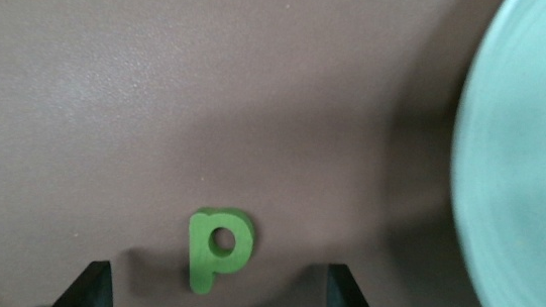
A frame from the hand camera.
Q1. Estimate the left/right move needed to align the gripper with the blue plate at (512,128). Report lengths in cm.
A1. right: 10.4 cm

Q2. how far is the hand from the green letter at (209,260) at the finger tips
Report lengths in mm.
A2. 16 mm

